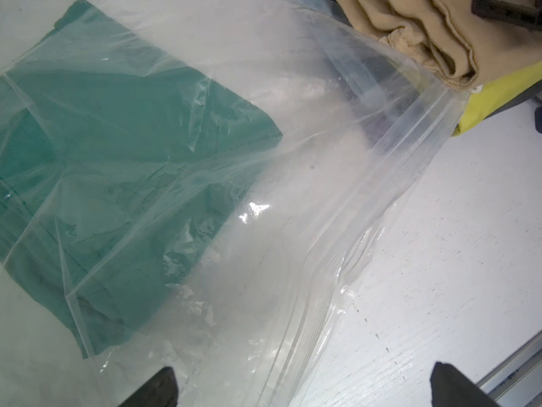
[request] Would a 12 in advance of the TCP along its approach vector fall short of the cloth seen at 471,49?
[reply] no
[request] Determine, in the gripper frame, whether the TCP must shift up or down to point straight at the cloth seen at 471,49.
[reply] up
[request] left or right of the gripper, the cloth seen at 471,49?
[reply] right
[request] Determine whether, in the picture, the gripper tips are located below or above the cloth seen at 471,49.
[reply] below
